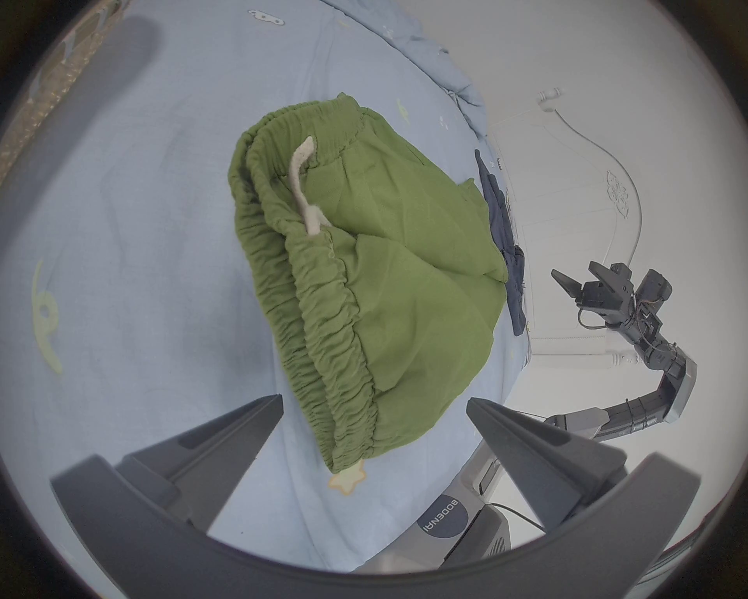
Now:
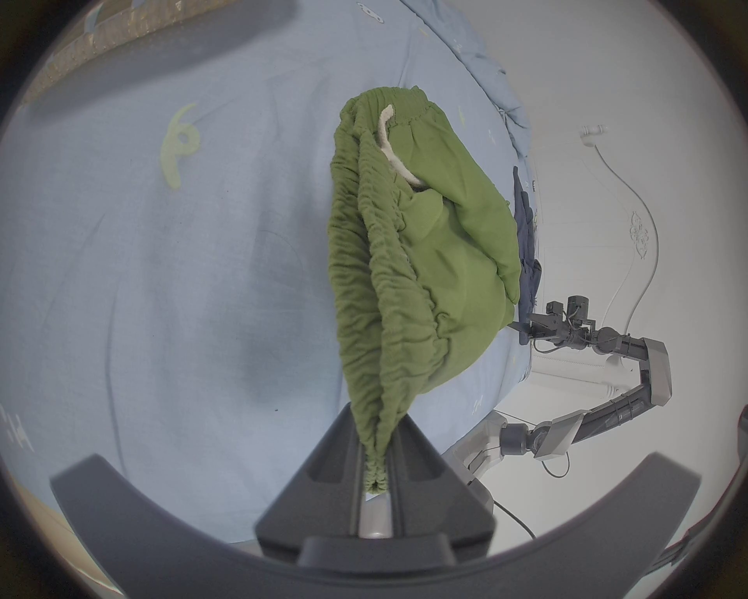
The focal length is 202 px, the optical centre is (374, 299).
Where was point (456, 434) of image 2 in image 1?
[457, 466]
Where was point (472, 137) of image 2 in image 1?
[419, 131]
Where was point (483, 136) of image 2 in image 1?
[433, 127]
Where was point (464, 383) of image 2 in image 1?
[457, 416]
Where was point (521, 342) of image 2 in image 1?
[516, 332]
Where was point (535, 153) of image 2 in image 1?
[495, 129]
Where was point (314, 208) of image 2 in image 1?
[193, 338]
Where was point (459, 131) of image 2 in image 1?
[400, 129]
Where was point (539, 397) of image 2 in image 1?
[544, 382]
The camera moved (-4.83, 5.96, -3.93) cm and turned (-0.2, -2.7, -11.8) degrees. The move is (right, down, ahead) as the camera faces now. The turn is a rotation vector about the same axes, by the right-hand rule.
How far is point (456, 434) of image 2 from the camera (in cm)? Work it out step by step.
Same point in image 1: (457, 466)
Lens distortion: too large to triangulate
Estimated depth ≈ 29.9 cm
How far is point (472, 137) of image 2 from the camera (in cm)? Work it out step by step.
Same point in image 1: (419, 131)
Lens distortion: too large to triangulate
Estimated depth ≈ 29.4 cm
